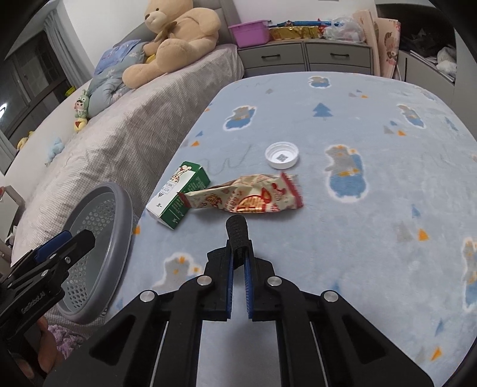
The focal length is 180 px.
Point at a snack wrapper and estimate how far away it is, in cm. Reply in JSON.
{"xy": [254, 192], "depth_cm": 17.1}
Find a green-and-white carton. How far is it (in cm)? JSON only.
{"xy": [166, 206], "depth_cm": 18.7}
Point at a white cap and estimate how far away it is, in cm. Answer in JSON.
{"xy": [282, 155], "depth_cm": 22.2}
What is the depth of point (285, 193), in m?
0.158
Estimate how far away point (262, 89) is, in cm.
37.1
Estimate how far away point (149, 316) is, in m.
0.052
